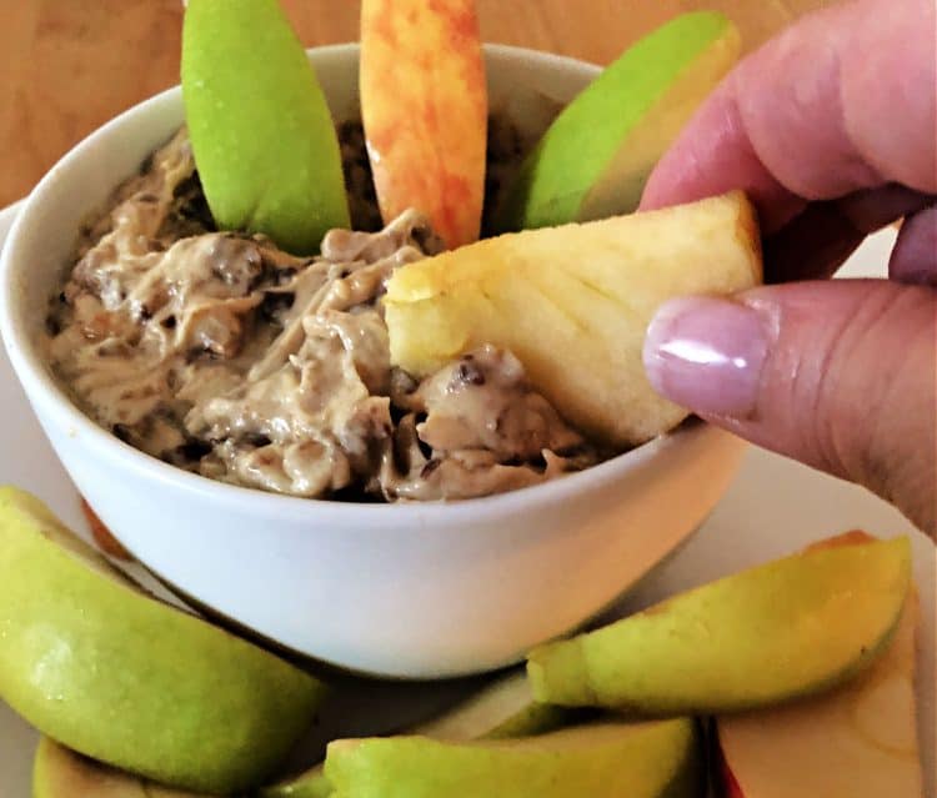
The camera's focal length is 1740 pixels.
depth from camera for the yellow apple slice located at (741, 636)
Use m.
About 0.254 meters
Camera-to-apple slice dipped in dip located at (575, 305) range in m?
About 0.243 meters
Camera distance of pixel (626, 321) in m?
About 0.242 meters
what is distance of pixel (780, 662) to the camera
Use m.
About 0.253 meters
Please estimate how far the apple slice dipped in dip located at (575, 305) lies from the yellow apple slice located at (741, 636). Use m.
About 0.055 meters
How far is pixel (160, 503) from where the picture was taken in m?
About 0.245 meters
